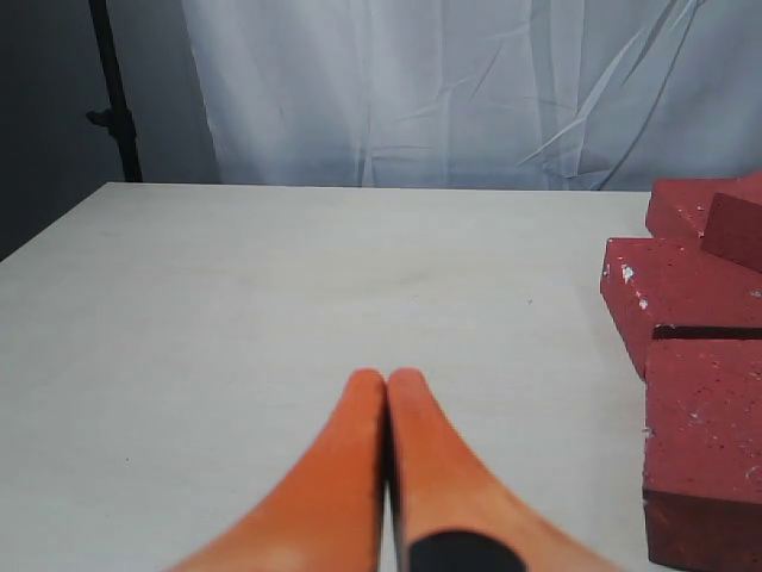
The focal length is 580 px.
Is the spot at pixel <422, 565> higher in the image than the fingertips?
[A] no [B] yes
A
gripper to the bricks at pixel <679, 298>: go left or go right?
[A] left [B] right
B
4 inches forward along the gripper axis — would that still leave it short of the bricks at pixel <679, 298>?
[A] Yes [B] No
A
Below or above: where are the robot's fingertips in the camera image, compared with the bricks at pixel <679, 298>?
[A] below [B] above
A
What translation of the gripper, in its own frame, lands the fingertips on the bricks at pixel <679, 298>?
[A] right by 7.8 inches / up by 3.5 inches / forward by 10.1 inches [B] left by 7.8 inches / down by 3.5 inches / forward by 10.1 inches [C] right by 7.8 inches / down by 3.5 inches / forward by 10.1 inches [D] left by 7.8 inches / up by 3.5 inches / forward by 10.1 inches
C
